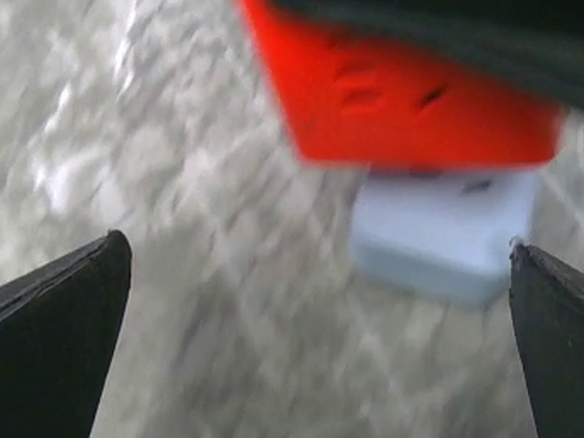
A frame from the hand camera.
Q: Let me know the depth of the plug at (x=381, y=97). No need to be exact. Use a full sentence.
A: Measured from the camera, the plug at (x=381, y=97) is 13 centimeters away.
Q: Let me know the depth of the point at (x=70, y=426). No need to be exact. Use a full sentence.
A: Measured from the camera, the point at (x=70, y=426) is 13 centimeters away.
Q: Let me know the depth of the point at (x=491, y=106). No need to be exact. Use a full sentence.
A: Measured from the camera, the point at (x=491, y=106) is 12 centimeters away.
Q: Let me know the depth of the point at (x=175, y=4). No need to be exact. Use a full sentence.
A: Measured from the camera, the point at (x=175, y=4) is 24 centimeters away.
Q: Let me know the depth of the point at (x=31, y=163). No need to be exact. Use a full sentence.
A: Measured from the camera, the point at (x=31, y=163) is 21 centimeters away.
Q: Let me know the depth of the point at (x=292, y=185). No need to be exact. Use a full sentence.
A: Measured from the camera, the point at (x=292, y=185) is 21 centimeters away.
